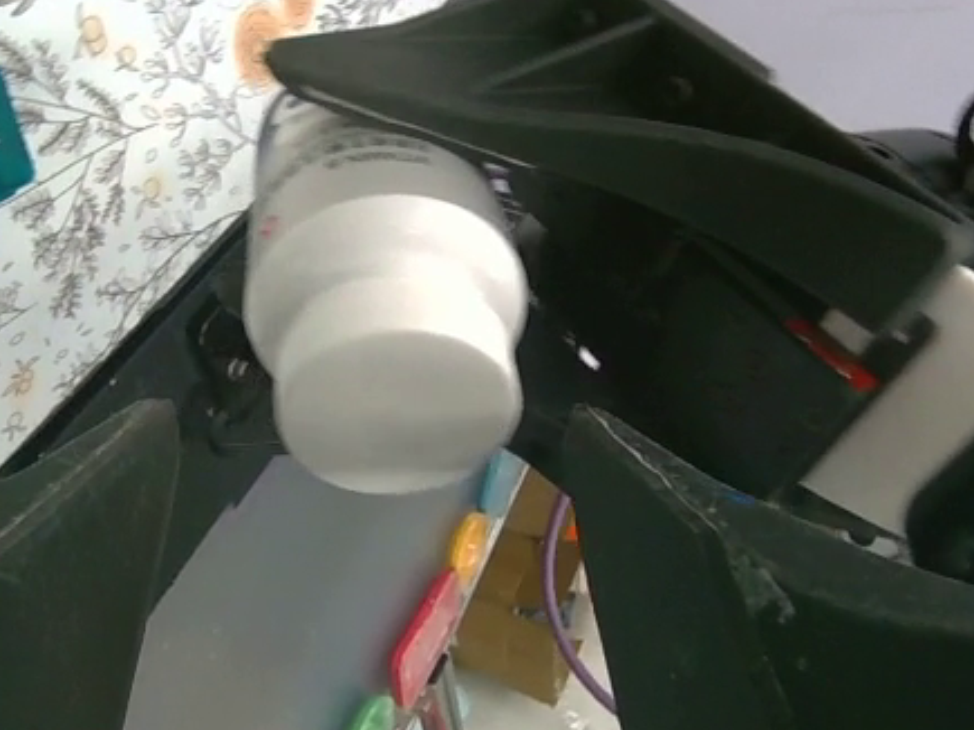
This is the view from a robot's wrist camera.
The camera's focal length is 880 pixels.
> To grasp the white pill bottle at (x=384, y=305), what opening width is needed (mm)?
around 48 millimetres
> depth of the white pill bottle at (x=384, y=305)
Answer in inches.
around 5.2 inches
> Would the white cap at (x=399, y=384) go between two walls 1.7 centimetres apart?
no
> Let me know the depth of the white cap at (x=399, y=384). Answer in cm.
around 13.4 centimetres
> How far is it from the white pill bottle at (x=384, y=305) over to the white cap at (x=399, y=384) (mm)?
around 12 millimetres
